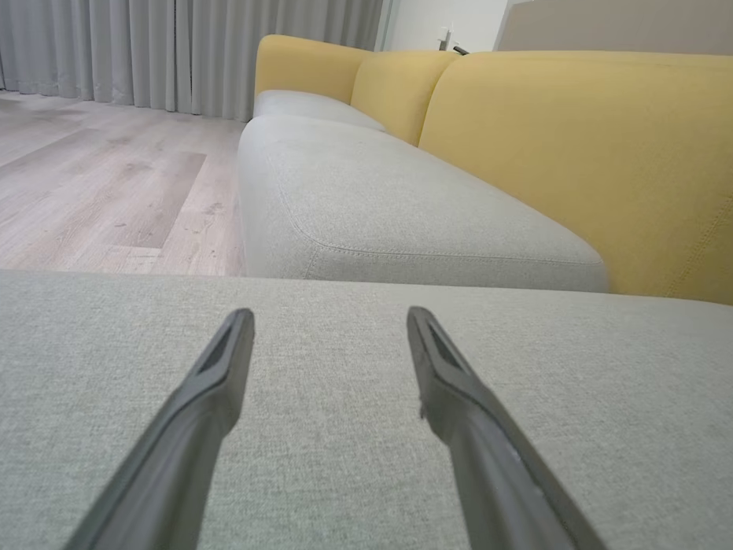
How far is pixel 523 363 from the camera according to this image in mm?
254

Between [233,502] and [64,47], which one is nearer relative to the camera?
[233,502]

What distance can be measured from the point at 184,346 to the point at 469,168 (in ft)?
3.731

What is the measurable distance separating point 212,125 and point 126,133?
2.643 ft

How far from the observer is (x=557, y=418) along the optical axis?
0.694ft

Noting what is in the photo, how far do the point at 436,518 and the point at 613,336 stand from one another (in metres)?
0.250

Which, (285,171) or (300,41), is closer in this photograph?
(285,171)

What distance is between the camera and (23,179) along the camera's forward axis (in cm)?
126.9

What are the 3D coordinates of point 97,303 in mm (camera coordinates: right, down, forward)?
(-175, 18, 232)

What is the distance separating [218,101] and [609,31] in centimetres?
287.1

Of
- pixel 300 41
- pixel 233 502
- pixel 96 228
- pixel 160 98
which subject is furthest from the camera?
pixel 160 98

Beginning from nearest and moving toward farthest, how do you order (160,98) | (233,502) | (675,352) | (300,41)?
(233,502)
(675,352)
(300,41)
(160,98)

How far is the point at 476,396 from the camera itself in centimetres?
7.5

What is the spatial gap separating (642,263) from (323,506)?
729 millimetres

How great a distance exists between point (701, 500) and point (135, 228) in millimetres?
1309

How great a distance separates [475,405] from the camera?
0.074 m

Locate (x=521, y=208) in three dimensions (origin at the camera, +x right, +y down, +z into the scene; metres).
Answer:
(0.293, -0.125, 0.767)

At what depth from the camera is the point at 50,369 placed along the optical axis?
16.9 centimetres

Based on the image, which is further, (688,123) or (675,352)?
(688,123)

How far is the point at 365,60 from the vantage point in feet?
7.928

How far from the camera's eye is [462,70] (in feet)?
4.388

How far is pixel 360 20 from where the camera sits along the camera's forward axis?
3.186 meters

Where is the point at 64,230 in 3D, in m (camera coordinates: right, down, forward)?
(-0.866, -0.129, 1.012)
